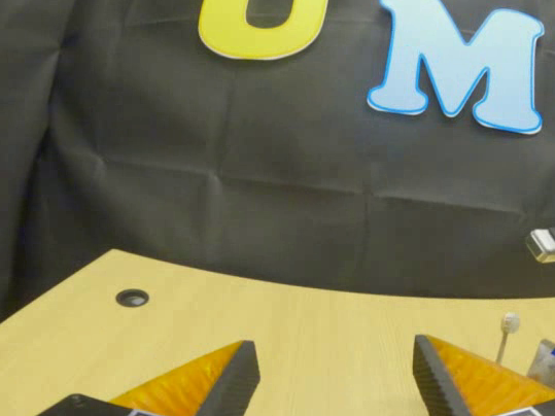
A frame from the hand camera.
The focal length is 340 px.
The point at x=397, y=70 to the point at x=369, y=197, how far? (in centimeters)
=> around 32.7 cm
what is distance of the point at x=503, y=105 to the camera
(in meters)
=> around 0.566 m
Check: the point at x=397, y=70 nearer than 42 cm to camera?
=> no
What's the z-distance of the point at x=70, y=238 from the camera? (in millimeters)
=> around 871 mm
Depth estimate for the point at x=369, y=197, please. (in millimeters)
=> around 687 mm
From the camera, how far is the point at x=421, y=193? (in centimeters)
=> around 65.6 cm
